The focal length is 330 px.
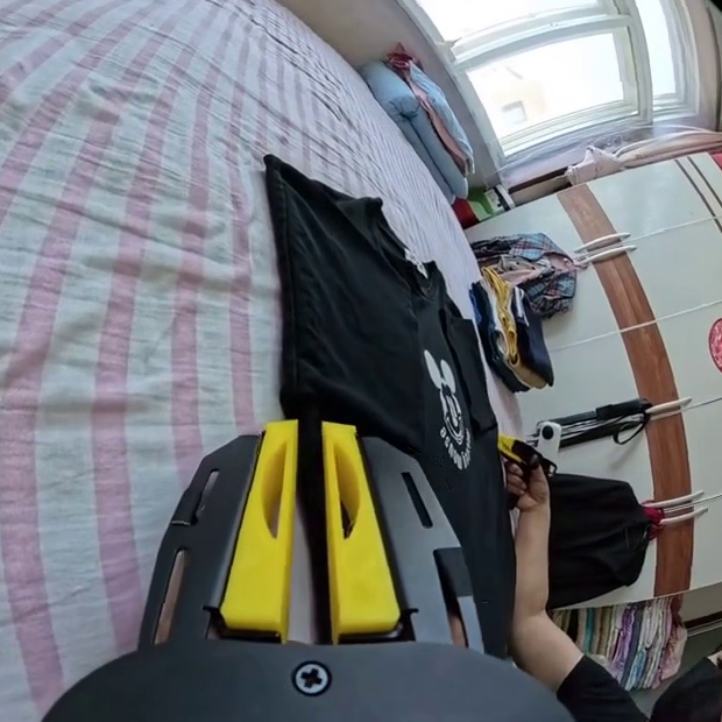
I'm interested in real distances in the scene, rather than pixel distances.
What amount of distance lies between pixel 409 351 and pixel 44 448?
0.315m

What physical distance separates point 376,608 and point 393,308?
1.053 feet

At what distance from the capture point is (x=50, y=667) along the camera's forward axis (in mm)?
41

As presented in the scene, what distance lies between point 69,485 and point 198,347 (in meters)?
0.091

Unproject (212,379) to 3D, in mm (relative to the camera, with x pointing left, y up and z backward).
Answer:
(74, -7, -153)

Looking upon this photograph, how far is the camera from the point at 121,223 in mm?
132

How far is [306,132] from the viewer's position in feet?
1.252

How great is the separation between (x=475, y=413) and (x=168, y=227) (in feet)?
1.704

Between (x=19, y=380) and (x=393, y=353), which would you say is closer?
(x=19, y=380)

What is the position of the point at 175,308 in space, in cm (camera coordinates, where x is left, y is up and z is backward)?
(9.1, 3.0, -14.7)

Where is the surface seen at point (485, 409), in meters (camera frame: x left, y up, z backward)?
(-0.239, -0.084, -0.608)

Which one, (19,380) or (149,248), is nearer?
(19,380)

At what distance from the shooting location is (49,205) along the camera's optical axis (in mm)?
98

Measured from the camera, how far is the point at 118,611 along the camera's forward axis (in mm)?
72

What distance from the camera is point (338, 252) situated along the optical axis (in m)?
0.302

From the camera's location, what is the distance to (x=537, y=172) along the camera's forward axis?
205.1 cm

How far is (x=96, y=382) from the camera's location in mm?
101

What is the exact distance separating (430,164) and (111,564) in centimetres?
158.1

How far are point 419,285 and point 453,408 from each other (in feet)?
0.594

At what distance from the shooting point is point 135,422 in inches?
4.34

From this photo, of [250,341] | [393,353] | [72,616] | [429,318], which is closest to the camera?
[72,616]

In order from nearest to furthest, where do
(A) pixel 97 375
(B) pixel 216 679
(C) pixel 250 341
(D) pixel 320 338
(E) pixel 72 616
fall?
(B) pixel 216 679, (E) pixel 72 616, (A) pixel 97 375, (C) pixel 250 341, (D) pixel 320 338

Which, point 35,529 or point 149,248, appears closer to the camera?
point 35,529
